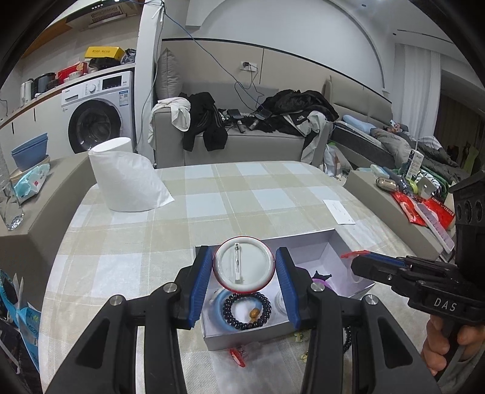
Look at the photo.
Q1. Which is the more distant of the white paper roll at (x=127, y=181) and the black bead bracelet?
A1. the white paper roll

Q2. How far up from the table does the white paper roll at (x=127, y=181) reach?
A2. 11.8 cm

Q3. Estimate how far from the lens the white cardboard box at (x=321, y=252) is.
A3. 24.8 cm

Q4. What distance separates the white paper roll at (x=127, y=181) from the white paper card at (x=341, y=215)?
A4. 43.1 cm

